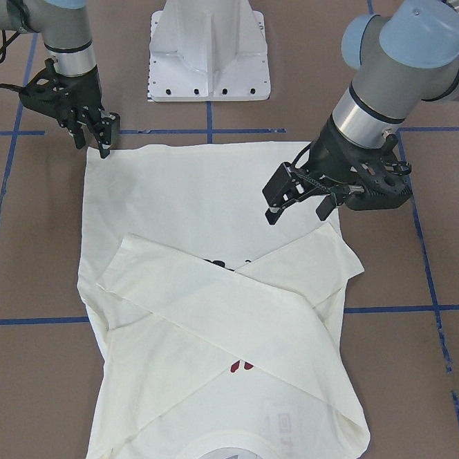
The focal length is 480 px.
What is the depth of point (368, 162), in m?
0.56
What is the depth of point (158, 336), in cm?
80.3
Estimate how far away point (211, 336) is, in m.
0.81
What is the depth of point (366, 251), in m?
0.90
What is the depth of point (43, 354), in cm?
79.0
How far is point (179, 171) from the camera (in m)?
0.95
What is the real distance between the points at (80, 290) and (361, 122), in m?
0.56
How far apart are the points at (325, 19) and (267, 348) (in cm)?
81.6
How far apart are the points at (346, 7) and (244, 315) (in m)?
0.83
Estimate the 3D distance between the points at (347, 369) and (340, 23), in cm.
82.4
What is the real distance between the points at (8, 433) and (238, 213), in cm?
53.2
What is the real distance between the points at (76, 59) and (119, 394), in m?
0.54
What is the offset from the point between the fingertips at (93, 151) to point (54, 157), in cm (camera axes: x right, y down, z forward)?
-8.6, 0.7, 2.1
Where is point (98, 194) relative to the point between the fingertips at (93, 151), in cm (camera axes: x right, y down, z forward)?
1.5, 8.7, -1.9
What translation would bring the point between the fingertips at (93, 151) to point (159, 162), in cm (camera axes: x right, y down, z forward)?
12.8, 2.0, 1.0
